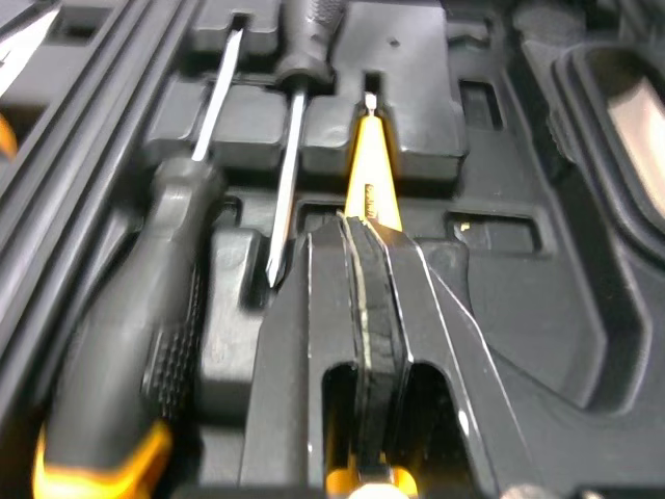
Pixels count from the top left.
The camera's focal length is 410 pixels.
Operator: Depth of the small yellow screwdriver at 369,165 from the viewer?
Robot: From the viewpoint of this photo, the small yellow screwdriver at 369,165 is 12.4 cm away.
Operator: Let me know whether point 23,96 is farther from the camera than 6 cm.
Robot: Yes
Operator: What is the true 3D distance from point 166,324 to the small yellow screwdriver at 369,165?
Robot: As the crow flies, point 166,324 to the small yellow screwdriver at 369,165 is 7.2 cm.
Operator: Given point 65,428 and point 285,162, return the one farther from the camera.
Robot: Ranking point 65,428 and point 285,162 by depth, the farther comes out as point 285,162.
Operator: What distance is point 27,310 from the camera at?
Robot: The distance between the camera and point 27,310 comes out to 9.0 cm.
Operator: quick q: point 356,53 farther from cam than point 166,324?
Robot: Yes
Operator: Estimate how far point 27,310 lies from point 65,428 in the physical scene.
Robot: Taking depth into account, point 65,428 and point 27,310 are 3.0 cm apart.
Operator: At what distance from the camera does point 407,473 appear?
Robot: Seen from the camera, point 407,473 lies at a depth of 6.2 cm.
